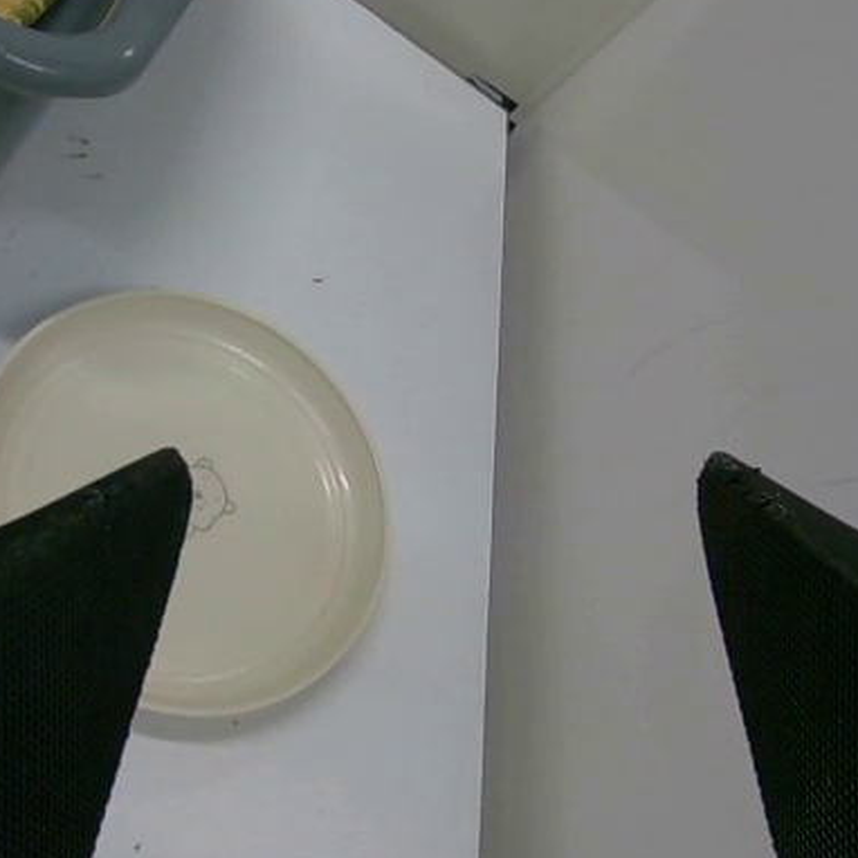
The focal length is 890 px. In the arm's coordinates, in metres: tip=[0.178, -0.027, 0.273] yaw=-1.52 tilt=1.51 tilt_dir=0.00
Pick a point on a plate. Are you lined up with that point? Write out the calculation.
Plate: pixel (124, 376)
Going straight down, the gripper lands at: (4, 739)
Error right in the image ~ 0.006 m
Error up in the image ~ 0.164 m
Image right, in the arm's axes = (cos(yaw), sin(yaw)) = (cos(-1.52), sin(-1.52)) = (0.051, -0.999)
Image up, in the arm's axes = (-sin(yaw), cos(yaw)) = (0.999, 0.051)
Move = error right * image right + error up * image up = 0.006 * (0.051, -0.999) + 0.164 * (0.999, 0.051) = (0.164, 0.002) m
Target = tip + move = (0.178, -0.027) + (0.164, 0.002) = (0.342, -0.025) m
Length of the move = sqrt(0.164**2 + 0.002**2) = 0.164 m
Lined up (within 0.02 m)? 0.164 >= 0.02, so no
